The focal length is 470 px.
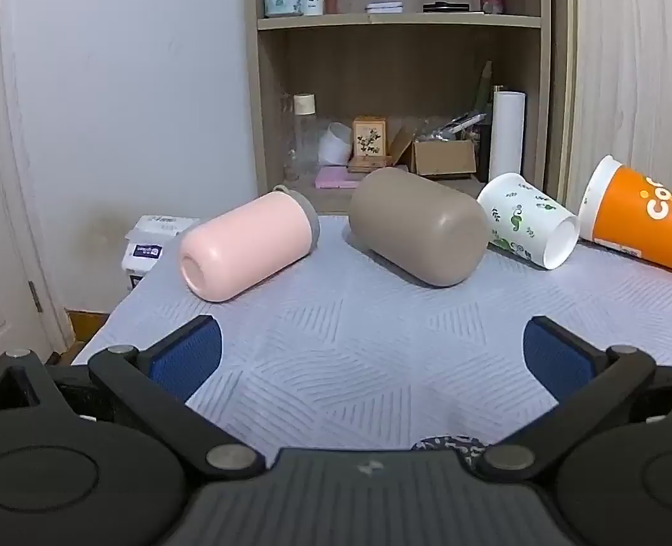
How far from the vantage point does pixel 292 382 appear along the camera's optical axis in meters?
0.282

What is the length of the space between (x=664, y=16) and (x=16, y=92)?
5.284 feet

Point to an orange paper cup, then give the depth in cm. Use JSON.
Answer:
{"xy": [650, 219], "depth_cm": 34.7}

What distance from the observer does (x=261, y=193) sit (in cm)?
81.8

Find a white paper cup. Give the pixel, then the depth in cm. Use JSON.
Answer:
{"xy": [527, 221], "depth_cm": 37.2}

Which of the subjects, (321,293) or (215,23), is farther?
(215,23)

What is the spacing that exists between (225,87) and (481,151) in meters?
0.637

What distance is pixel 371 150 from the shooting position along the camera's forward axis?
93.3 centimetres

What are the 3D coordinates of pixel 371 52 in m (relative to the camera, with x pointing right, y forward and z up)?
(0.072, 0.934, 0.469)

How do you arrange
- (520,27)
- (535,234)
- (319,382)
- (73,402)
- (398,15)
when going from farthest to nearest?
(520,27) → (398,15) → (535,234) → (319,382) → (73,402)

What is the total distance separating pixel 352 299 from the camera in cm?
36.5

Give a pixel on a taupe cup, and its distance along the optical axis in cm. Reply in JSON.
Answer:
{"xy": [418, 227], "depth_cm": 34.6}

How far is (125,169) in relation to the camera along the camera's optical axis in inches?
47.64

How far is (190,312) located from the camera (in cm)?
35.2

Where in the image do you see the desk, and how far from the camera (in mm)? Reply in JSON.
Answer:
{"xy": [361, 345], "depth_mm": 312}

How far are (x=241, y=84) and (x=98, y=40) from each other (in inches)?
17.45

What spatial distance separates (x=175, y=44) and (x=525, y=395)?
1.135m

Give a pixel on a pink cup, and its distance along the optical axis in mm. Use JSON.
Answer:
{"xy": [248, 244], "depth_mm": 358}

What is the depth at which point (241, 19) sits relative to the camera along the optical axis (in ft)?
3.259

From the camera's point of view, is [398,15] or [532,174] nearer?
[398,15]

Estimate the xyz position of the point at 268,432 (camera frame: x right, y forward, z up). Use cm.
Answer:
(-3.7, 24.3, -8.6)

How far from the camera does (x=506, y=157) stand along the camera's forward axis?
2.602 feet
